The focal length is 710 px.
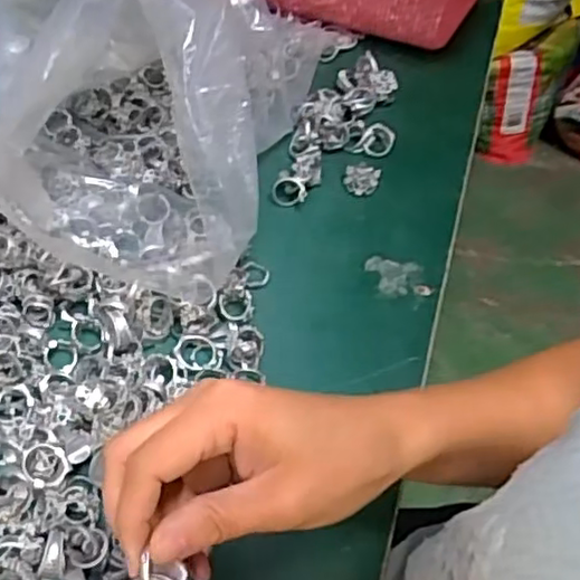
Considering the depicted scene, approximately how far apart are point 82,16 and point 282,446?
306mm

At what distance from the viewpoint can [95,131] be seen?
553mm

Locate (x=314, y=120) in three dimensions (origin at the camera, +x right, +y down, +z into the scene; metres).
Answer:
(0.014, -0.134, 0.578)

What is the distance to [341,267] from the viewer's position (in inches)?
20.10

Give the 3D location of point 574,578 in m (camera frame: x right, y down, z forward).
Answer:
(0.075, 0.079, 0.211)

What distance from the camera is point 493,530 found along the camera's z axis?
0.794 feet

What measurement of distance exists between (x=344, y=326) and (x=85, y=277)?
0.17 metres

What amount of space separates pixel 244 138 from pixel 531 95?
145.9 centimetres

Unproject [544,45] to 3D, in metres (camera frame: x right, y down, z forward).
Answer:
(0.534, -0.536, 1.702)

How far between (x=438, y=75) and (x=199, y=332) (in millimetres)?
361

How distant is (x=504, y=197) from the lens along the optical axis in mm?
1735

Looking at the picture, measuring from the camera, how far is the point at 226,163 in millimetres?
444

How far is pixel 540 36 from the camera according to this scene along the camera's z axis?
5.537 feet

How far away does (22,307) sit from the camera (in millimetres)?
430

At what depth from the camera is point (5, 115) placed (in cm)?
45.1

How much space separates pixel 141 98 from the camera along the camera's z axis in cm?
57.2

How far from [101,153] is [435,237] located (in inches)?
10.00

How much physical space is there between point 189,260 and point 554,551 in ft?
0.95
